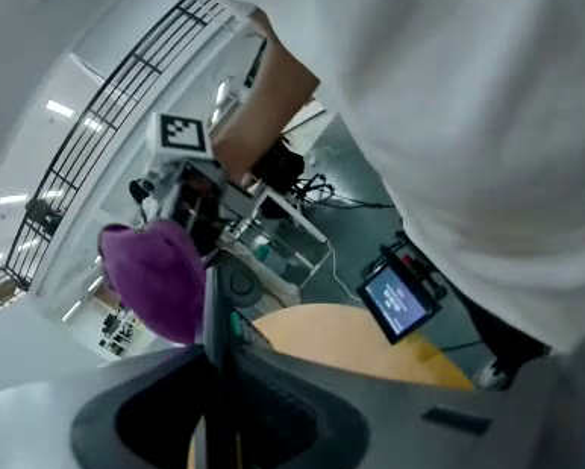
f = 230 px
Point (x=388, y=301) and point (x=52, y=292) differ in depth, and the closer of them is point (x=388, y=301).
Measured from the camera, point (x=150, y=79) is 10.1 feet away.
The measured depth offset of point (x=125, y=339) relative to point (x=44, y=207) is 9.6 feet.
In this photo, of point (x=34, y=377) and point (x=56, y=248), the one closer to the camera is point (x=34, y=377).
